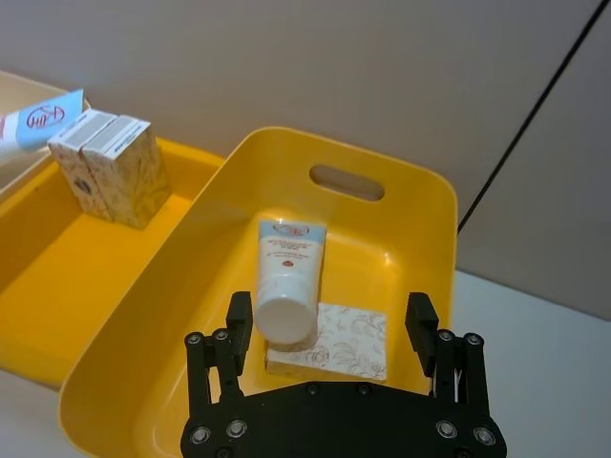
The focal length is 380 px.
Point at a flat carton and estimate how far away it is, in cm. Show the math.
Location: (334, 342)
Edge pixels: (326, 374), (332, 304)
Apparent size = √((332 - 326)² + (374 - 304)²) = 70 px
Actual size ≈ 6.2 cm
Distance = focal length · actual size / apparent size = 380 · 6.2 / 70 = 33.7 cm
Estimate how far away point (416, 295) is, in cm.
16.6
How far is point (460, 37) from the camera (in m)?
0.265
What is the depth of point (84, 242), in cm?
39.1
